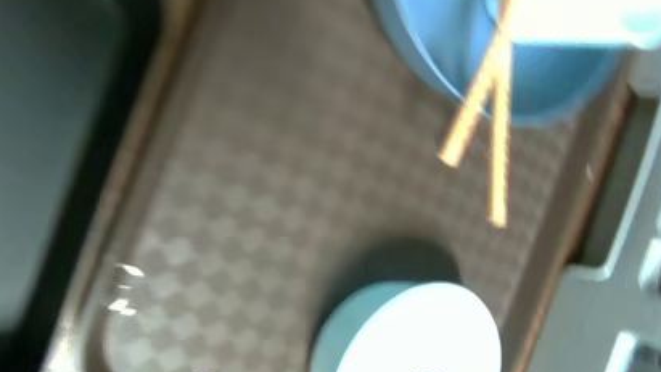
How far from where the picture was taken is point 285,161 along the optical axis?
0.910 ft

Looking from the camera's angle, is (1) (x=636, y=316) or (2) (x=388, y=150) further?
(1) (x=636, y=316)

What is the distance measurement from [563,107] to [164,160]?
0.749 feet

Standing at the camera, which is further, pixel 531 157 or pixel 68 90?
pixel 531 157

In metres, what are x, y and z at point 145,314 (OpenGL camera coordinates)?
(-0.090, -0.062, -0.246)

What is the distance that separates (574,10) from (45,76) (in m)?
0.256

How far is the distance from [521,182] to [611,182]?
0.098m

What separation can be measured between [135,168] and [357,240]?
0.436 ft

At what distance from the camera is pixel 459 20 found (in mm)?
325

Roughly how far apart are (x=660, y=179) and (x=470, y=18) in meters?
0.191

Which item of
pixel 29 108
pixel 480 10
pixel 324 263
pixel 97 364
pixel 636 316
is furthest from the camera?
pixel 636 316

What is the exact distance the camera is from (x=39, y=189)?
217mm

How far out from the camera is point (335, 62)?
11.27 inches

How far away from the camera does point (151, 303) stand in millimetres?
247

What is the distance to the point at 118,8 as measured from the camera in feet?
0.743

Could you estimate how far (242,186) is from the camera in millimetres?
265

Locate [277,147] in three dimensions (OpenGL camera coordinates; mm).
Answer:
(-28, 20, -274)

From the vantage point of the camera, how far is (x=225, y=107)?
25.7 centimetres

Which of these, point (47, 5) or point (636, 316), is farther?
point (636, 316)

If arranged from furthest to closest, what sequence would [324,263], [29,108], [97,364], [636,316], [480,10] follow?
1. [636,316]
2. [480,10]
3. [324,263]
4. [97,364]
5. [29,108]

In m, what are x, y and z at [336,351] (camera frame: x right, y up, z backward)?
(0.003, -0.090, -0.280)

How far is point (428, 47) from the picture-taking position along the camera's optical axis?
31.2 centimetres

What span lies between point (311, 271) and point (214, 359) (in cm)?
7.1
